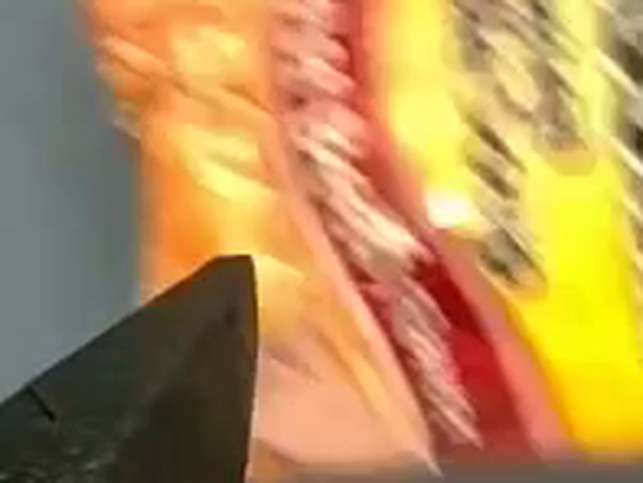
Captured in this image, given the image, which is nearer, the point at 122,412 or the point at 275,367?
the point at 122,412

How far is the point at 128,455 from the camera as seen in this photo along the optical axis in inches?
2.73

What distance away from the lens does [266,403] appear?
16.3 cm

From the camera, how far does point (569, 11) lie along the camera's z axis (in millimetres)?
145

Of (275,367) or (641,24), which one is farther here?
(275,367)

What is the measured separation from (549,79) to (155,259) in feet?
0.219

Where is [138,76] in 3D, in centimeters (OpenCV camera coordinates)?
(-2.8, -2.6, 16.9)

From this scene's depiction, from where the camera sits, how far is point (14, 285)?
0.733 feet

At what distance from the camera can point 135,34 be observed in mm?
170

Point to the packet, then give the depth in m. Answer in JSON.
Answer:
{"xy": [419, 40], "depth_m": 0.152}

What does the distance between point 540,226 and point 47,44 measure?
12.1 centimetres

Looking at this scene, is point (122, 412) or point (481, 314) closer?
point (122, 412)

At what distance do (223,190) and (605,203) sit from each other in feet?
0.186

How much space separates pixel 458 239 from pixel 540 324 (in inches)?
0.64

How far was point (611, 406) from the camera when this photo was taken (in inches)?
5.80

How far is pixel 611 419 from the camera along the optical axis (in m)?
0.148

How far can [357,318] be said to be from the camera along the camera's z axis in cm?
15.7

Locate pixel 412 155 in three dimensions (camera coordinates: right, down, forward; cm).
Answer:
(1.3, -1.3, 15.2)
